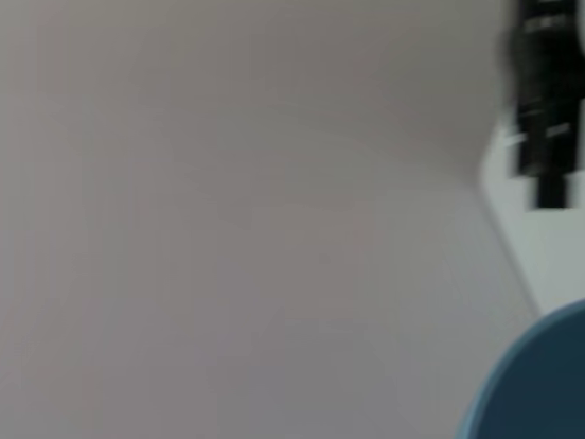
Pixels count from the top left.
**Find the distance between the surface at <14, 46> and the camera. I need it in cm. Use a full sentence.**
From where the picture was taken, the surface at <14, 46> is about 65.9cm away.

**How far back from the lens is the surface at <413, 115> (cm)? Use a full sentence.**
The surface at <413, 115> is at a depth of 74.7cm.

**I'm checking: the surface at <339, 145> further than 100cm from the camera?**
No

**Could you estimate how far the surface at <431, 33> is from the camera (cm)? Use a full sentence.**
The distance from the camera to the surface at <431, 33> is 91.3cm.

